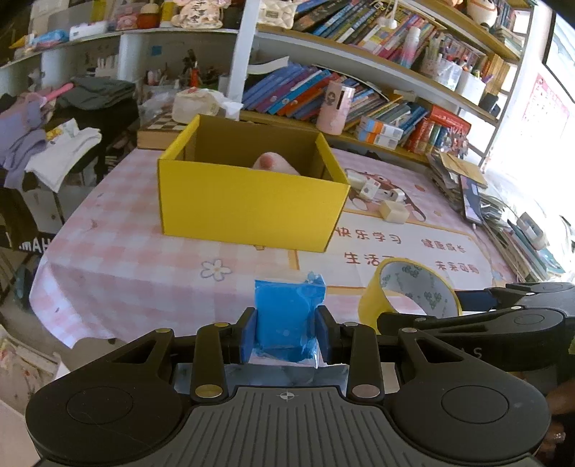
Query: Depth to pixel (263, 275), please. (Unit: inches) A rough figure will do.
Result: Its depth is about 14 in.
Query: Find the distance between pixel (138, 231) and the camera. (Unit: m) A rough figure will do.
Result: Around 0.35 m.
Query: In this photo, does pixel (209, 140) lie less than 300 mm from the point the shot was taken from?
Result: Nope
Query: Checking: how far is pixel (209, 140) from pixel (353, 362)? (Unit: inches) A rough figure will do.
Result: Best guess: 19 in.
